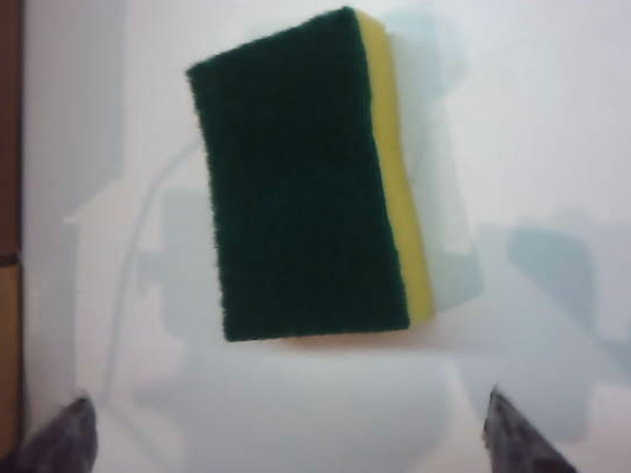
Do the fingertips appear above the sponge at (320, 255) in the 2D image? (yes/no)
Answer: no
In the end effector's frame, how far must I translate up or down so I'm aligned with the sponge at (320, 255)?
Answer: down: 2.8 cm
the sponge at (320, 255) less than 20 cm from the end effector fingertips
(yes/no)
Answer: yes
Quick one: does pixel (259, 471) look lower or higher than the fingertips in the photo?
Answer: lower
